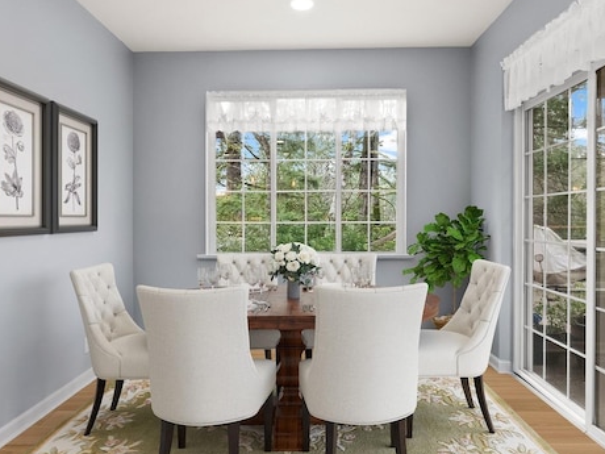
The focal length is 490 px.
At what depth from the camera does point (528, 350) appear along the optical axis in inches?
149

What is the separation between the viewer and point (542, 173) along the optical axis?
139 inches

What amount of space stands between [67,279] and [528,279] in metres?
3.37

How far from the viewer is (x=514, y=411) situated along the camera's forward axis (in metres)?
3.12

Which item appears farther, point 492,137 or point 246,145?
point 246,145

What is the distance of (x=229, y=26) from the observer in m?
4.09

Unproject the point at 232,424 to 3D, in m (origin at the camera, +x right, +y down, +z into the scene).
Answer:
(-0.30, 0.85, 2.11)

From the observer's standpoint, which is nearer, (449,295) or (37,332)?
(37,332)

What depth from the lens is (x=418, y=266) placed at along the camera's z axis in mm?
4358

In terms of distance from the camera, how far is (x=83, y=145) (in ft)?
12.0

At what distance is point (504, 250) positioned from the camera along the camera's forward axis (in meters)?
3.92

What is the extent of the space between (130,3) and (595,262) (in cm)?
355

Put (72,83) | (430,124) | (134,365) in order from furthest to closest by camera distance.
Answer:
(430,124) > (72,83) > (134,365)

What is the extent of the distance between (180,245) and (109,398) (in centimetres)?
173

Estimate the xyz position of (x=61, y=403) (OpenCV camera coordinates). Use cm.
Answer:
(-162, 118, 330)

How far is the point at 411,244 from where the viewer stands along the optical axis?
4706 mm

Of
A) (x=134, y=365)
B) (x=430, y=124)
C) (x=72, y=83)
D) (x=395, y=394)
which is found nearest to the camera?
(x=395, y=394)

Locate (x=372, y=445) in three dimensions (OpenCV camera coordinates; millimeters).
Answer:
(375, 1164, 2622)

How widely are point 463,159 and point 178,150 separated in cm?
273

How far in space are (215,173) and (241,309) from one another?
2.95m

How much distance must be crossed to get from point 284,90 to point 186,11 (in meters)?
1.21

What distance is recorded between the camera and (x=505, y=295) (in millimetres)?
3938

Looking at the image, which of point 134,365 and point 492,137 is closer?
point 134,365
